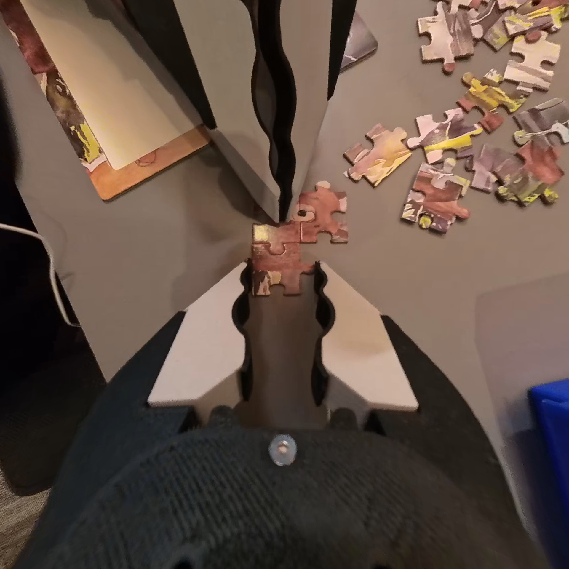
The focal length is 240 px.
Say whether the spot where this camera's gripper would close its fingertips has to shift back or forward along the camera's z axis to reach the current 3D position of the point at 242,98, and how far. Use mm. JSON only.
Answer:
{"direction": "back", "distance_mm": 53}

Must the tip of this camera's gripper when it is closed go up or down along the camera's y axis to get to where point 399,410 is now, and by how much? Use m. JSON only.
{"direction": "down", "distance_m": 0.047}

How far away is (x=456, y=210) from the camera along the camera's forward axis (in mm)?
155

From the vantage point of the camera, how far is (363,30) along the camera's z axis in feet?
0.544

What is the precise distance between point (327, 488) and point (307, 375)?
4.31 inches

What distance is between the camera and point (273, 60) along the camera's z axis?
103 millimetres

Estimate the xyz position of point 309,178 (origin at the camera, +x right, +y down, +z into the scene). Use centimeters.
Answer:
(1.7, -7.1, 16.1)

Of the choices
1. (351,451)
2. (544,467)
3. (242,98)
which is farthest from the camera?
(544,467)

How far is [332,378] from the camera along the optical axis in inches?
2.72

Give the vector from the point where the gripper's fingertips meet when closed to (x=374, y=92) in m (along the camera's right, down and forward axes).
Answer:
(0.062, -0.118, 0.012)

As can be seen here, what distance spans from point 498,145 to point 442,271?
95 mm

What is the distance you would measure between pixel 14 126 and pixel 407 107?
0.270 meters

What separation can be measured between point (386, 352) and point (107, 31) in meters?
0.271

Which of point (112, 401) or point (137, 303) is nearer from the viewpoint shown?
point (112, 401)

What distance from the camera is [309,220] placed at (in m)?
0.158

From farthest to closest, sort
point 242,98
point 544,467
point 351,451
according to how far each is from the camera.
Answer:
point 544,467 > point 242,98 > point 351,451

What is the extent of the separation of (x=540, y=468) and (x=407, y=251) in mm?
154

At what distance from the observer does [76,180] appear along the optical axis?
6.37 inches

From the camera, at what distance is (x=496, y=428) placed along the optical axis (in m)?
0.148

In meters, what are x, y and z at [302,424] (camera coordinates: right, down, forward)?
(0.011, 0.088, 0.150)

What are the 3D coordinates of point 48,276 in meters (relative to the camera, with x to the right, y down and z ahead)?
(-0.190, -0.007, 0.192)

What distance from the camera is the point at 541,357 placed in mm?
150

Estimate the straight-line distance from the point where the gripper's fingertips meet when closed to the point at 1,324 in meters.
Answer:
0.223

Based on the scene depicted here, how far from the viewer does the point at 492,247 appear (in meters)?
0.156

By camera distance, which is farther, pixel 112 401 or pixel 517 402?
pixel 517 402

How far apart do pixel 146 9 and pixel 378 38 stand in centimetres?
16.6

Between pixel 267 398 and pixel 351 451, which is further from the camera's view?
pixel 267 398
